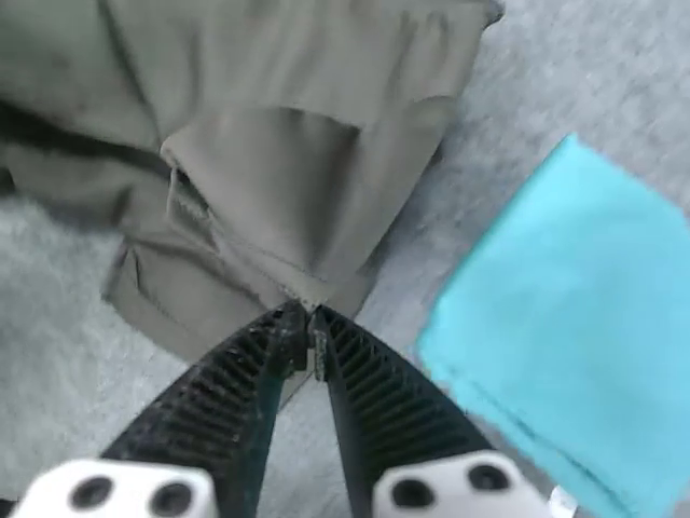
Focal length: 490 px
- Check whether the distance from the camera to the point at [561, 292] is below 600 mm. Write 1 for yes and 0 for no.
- 1
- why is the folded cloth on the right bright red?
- it's not red, it's turquoise.
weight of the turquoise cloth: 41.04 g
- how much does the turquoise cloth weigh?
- the turquoise cloth weighs 41.04 g.
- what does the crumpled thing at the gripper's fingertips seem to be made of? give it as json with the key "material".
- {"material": "fabric"}
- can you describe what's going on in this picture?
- a gripper with two black ribbed fingers is closed on, or right at, the edge of a crumpled olive-grey piece of fabric. a folded turquoise cloth lies off to the right. everything is on a mottled grey surface.
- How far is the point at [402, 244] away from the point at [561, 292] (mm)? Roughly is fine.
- around 87 mm
